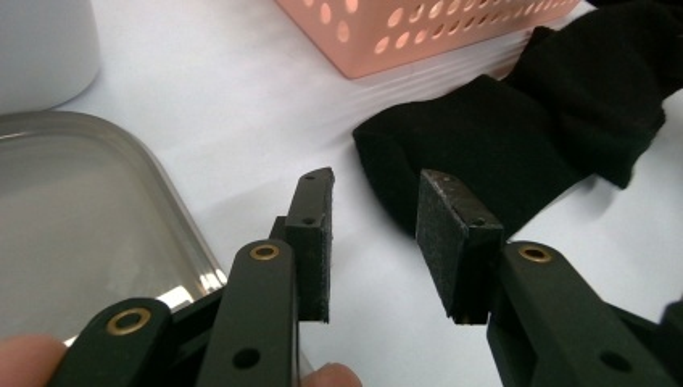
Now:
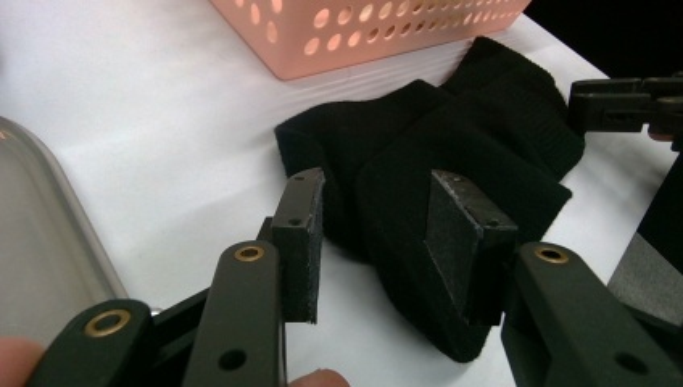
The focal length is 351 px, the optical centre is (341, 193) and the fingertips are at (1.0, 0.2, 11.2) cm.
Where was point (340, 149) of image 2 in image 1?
[414, 148]
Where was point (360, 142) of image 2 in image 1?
[431, 141]
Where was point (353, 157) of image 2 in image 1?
[429, 156]
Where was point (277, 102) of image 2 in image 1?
[348, 101]
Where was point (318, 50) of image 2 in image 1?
[386, 49]
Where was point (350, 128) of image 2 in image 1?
[423, 128]
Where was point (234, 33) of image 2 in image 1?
[300, 32]
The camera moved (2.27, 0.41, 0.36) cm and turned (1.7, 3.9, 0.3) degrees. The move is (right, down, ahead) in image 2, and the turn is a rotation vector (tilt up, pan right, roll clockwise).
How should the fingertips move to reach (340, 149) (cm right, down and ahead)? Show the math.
Same point in image 1: (414, 148)
Lens distortion: small
With the camera's turn undone = (414, 148) rotated by (-1.7, -3.9, -0.3) degrees = (389, 159)
Disparity in x = 389 - 340 = 49 px
Pixels from centre = 389 - 341 = 48 px
Depth = (focal length * move right - pixels from centre * move ahead) / disparity = (351 * 2.27 - 48 * 0.36) / 49 = (796.77 - 17.28) / 49 = 779.49 / 49 = 15.9 cm
Right of the camera = (x - centre x) * depth / focal length = (340 - 341) * 15.9 / 351 = 0.0 cm
Down from the camera = (y - centre y) * depth / focal length = (149 - 193) * 15.9 / 351 = -2.0 cm
From the fingertips = (right, down, depth) - fingertips = (0.0, -2.0, 15.9) - (1.0, 0.2, 11.2) = (-1.0, -2.2, 4.7) cm
Between the fingers? no
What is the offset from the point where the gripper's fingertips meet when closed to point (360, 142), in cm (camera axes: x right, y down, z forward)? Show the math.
Same point in image 1: (431, 141)
Lens distortion: small
With the camera's turn undone = (431, 141) rotated by (-1.7, -3.9, -0.3) degrees = (405, 152)
Disparity in x = 405 - 360 = 45 px
Pixels from centre = 405 - 341 = 64 px
Depth = (focal length * move right - pixels from centre * move ahead) / disparity = (351 * 2.27 - 64 * 0.36) / 45 = (796.77 - 23.04) / 45 = 773.73 / 45 = 17.2 cm
Right of the camera = (x - centre x) * depth / focal length = (360 - 341) * 17.2 / 351 = 0.9 cm
Down from the camera = (y - centre y) * depth / focal length = (142 - 193) * 17.2 / 351 = -2.5 cm
From the fingertips = (right, down, depth) - fingertips = (0.9, -2.5, 17.2) - (1.0, 0.2, 11.2) = (-0.1, -2.7, 6.0) cm
Between the fingers? no
